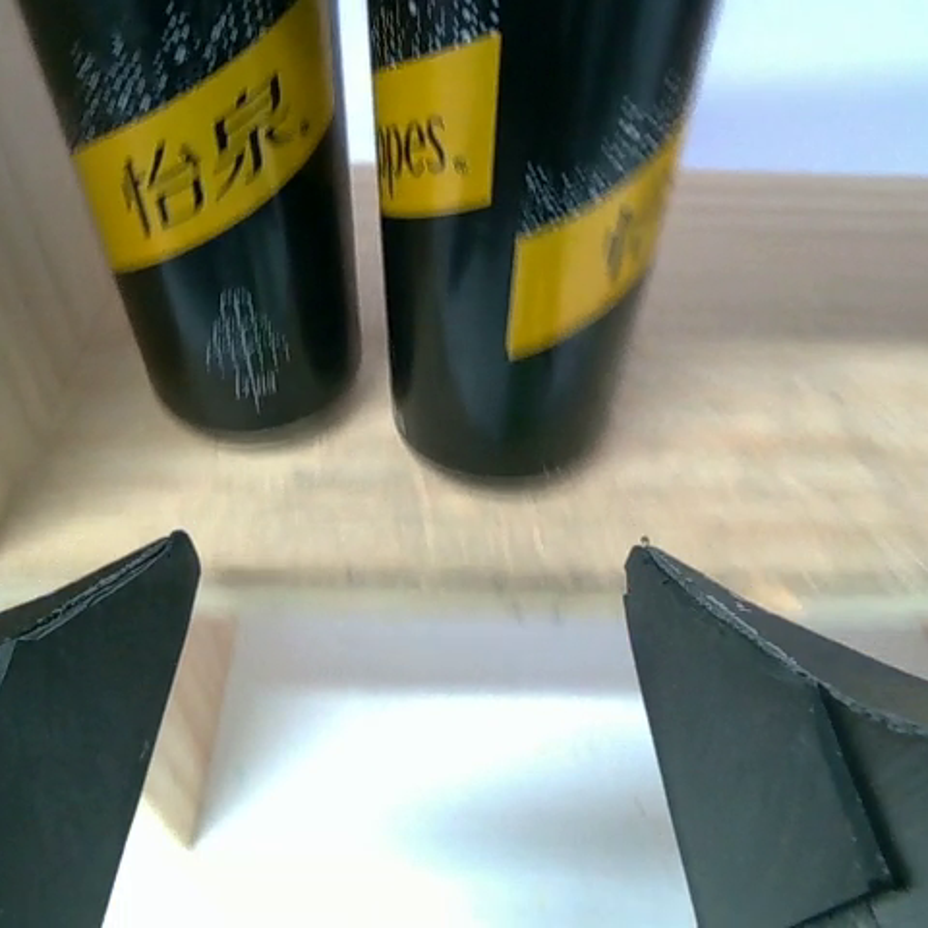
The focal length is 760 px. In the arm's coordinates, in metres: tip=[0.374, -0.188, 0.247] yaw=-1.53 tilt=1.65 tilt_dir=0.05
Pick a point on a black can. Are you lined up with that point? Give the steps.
Black can: pixel (198, 107)
Going straight down, the gripper lands at: (395, 896)
Gap right in the picture ≈ -0.040 m
Gap up in the picture ≈ 0.044 m
Picture right, in the arm's axes = (cos(yaw), sin(yaw)) = (cos(-1.53), sin(-1.53)) = (0.041, -0.999)
Picture up, in the arm's axes = (-sin(yaw), cos(yaw)) = (0.999, 0.041)
Move = gap right * picture right + gap up * picture up = -0.040 * (0.041, -0.999) + 0.044 * (0.999, 0.041) = (0.042, 0.042) m
Goal = tip + move = (0.374, -0.188) + (0.042, 0.042) = (0.416, -0.146) m
Length of the move = sqrt(0.042^2 + 0.042^2) = 0.059 m
Lined up (within 0.02 m)? 0.059 >= 0.02, so no
